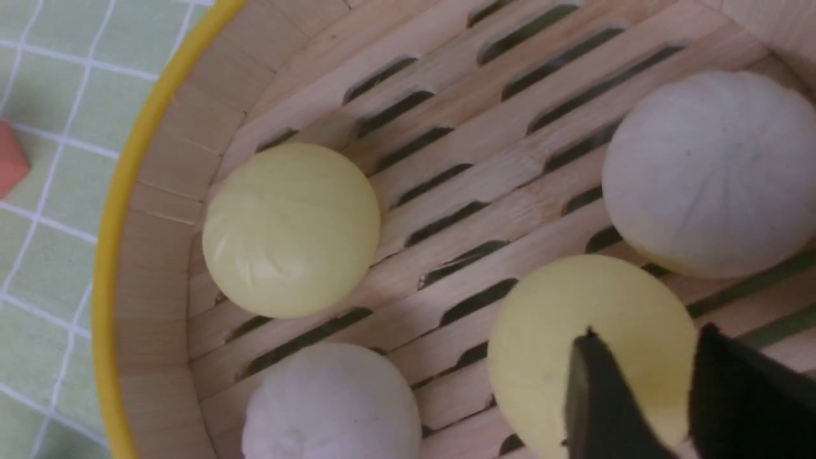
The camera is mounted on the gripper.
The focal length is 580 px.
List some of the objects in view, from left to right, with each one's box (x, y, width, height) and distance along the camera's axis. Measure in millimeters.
- red plastic block: [0, 121, 30, 78], 268 mm
- bamboo steamer basket: [93, 0, 723, 459], 187 mm
- yellow bun: [203, 143, 177, 175], 169 mm
- yellow bun: [488, 256, 208, 203], 133 mm

